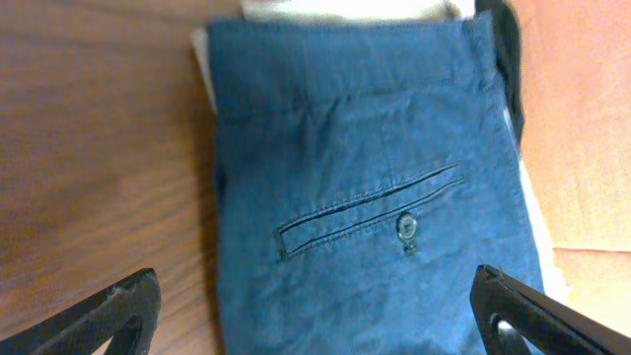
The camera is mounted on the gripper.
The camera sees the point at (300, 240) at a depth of 15 centimetres.
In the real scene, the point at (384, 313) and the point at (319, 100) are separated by 12 centimetres, point to point.
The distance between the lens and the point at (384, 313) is 17 centimetres.
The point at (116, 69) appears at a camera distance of 13 centimetres.
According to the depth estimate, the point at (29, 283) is 11 centimetres from the camera.
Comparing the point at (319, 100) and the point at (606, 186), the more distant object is the point at (606, 186).
